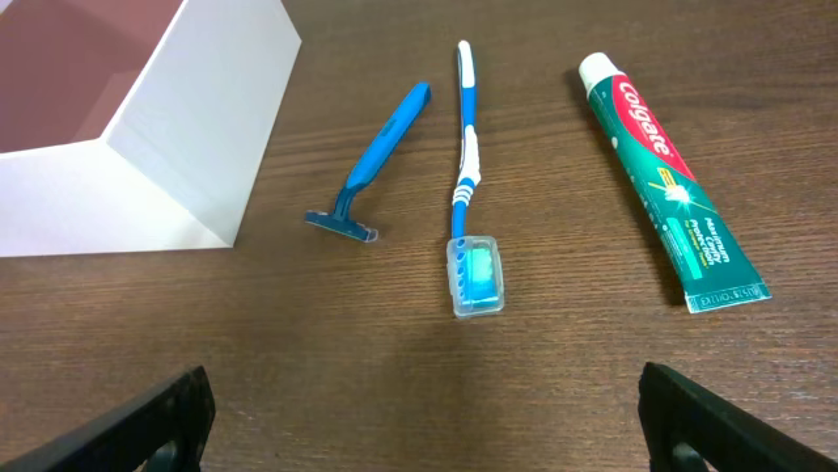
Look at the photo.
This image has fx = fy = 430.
sideways move needed to align with the toothpaste tube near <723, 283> in cm?
right 12.2
Which way, and how far, should the hand shift sideways to be centered on the blue razor near <335, 222> in cm?
left 4.4
Would the hand remain short of the toothpaste tube following a 11 cm forward move along its axis?
no
